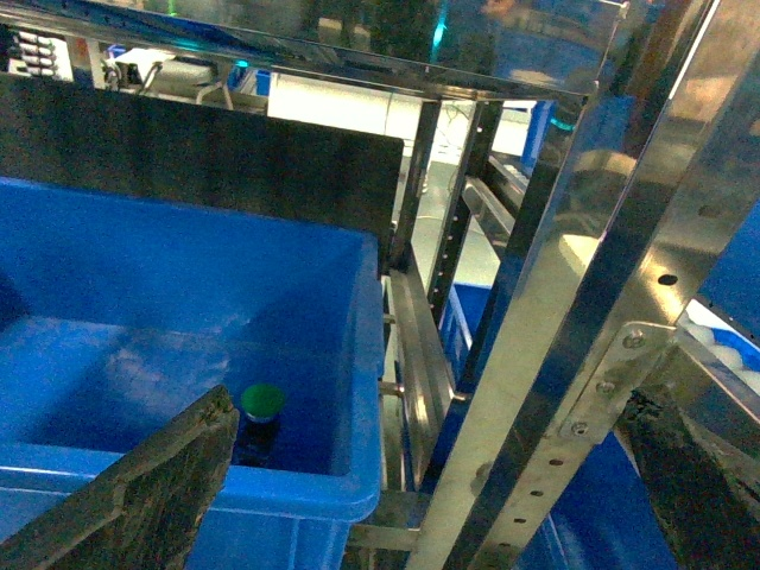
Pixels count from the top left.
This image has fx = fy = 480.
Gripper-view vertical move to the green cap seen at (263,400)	down
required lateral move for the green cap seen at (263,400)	left
